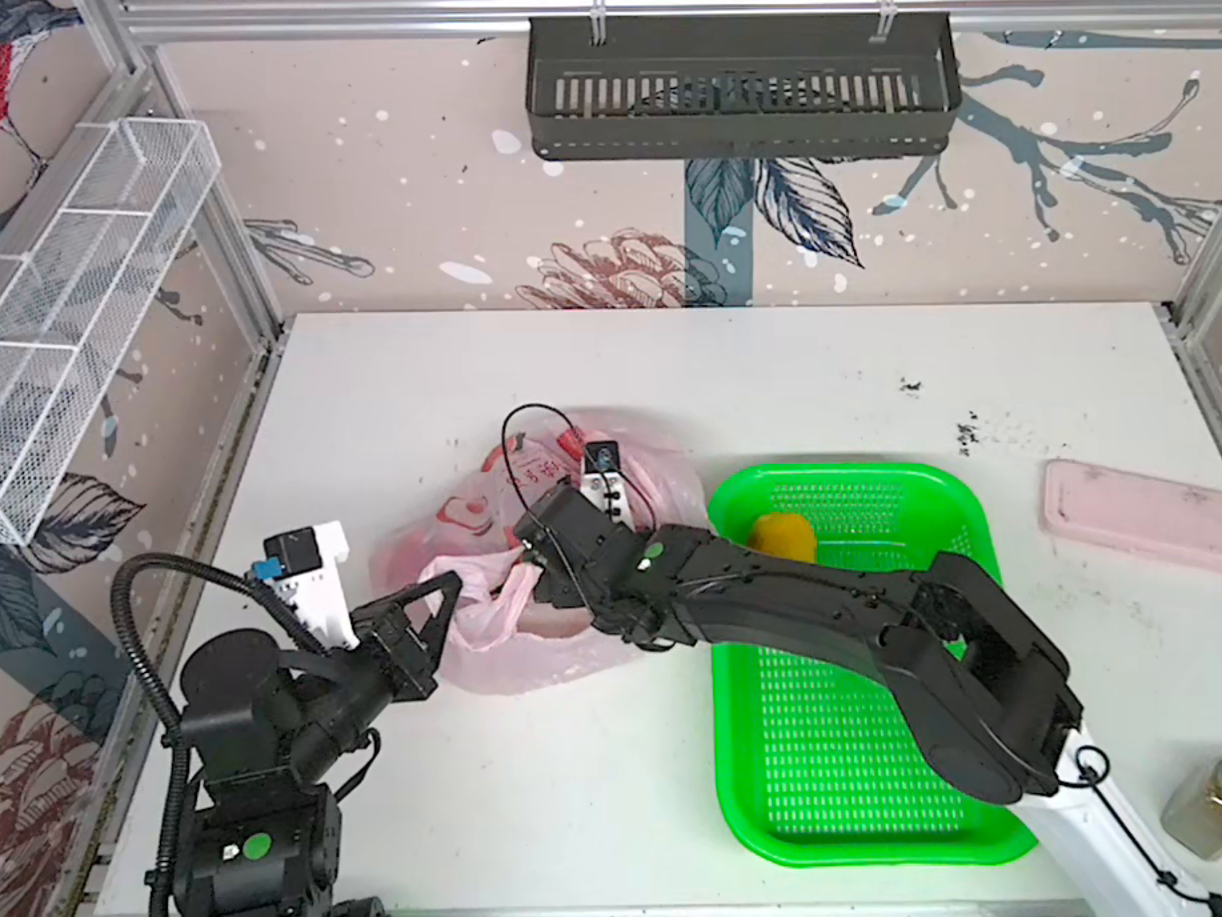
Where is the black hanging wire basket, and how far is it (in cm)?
(600, 87), 97.4 cm
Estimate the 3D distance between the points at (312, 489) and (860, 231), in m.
0.73
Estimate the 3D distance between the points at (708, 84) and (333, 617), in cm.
72.1
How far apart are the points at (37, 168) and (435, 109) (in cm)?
38.8
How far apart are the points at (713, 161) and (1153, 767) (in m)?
0.77
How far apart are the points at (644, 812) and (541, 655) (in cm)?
17.3
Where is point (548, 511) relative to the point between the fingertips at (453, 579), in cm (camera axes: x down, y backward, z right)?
-5.6, 1.8, 7.7
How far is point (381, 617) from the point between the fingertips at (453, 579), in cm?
10.2
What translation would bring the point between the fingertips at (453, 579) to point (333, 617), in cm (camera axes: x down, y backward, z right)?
1.1, 8.5, -6.4
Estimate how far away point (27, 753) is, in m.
0.83
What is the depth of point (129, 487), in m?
1.00
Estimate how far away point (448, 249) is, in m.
1.22
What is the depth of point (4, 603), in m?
0.82
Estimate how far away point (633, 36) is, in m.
0.97
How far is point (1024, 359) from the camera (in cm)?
122.2
